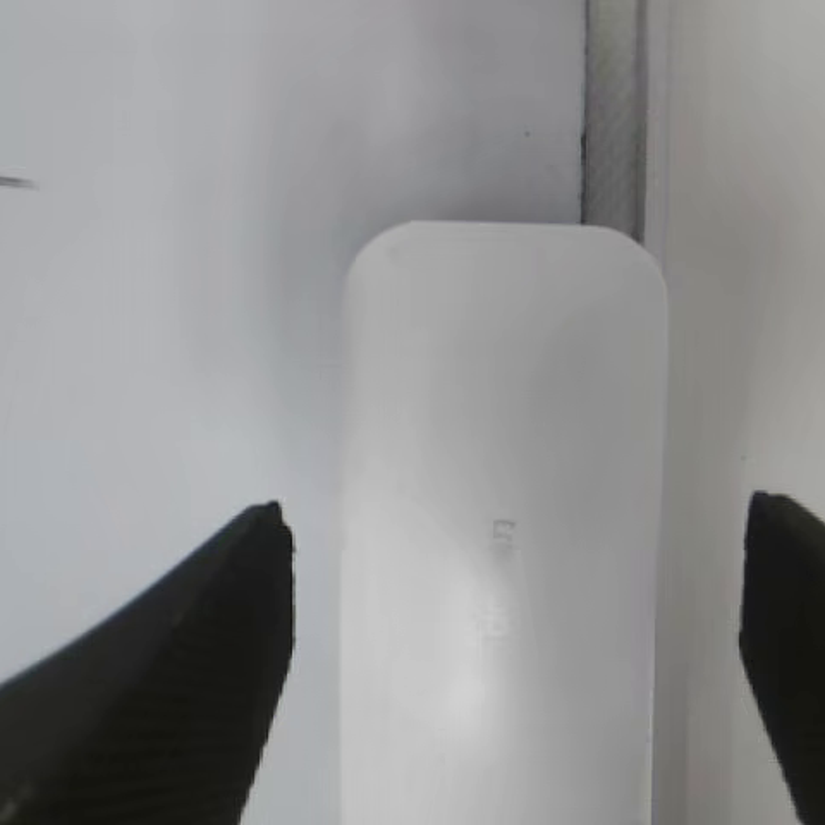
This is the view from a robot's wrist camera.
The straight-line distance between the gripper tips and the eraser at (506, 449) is 4 cm.
